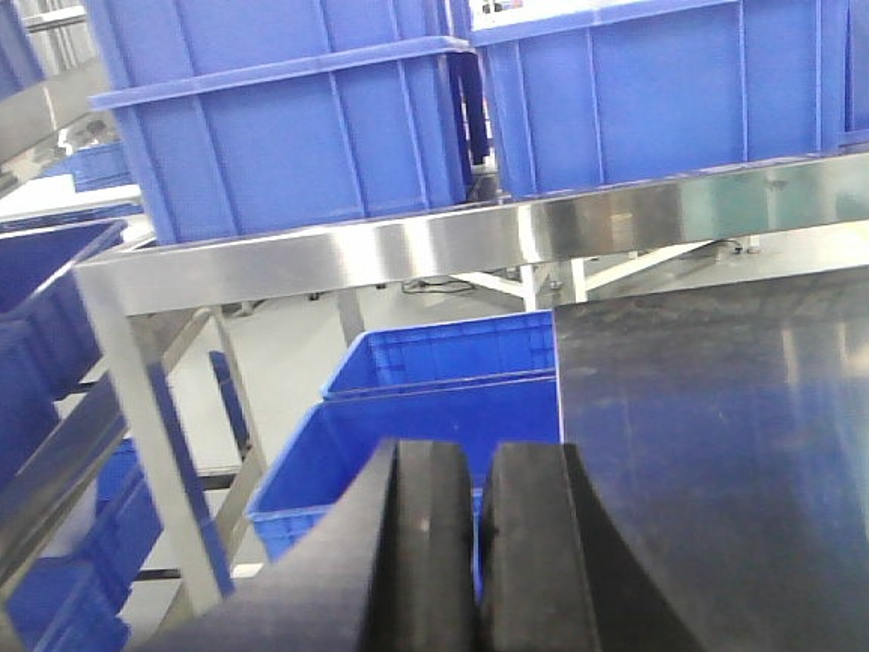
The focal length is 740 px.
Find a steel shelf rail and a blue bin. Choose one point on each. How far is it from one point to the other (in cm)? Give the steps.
Steel shelf rail: at (128, 286), depth ≈ 75.2 cm
Blue bin: at (642, 89), depth ≈ 69.9 cm
Gap in the image plane ≈ 53.5 cm
Depth gap = 75.2 - 69.9 = 5.3 cm
Total distance = sqrt(gap in the image plane^2 + depth gap^2) = sqrt(53.5^2 + 5.3^2) = 53.8 cm
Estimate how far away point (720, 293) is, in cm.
67.5
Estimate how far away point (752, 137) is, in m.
0.702
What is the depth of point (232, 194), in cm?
75.5
